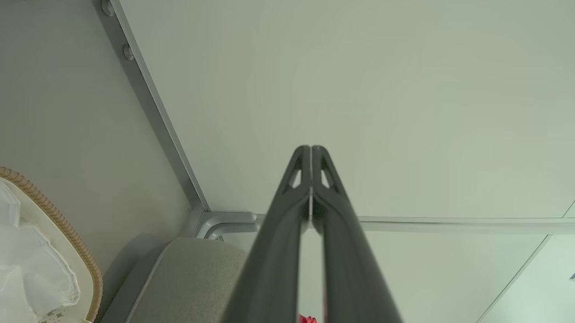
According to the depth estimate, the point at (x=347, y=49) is 0.526 metres from the camera.
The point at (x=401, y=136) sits 0.642 metres from the camera.
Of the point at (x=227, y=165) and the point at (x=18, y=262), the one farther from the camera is the point at (x=227, y=165).
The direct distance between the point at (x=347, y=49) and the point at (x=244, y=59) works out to 0.224 metres.
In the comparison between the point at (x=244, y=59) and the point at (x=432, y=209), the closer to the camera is the point at (x=244, y=59).
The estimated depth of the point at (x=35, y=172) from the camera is 0.471 metres.
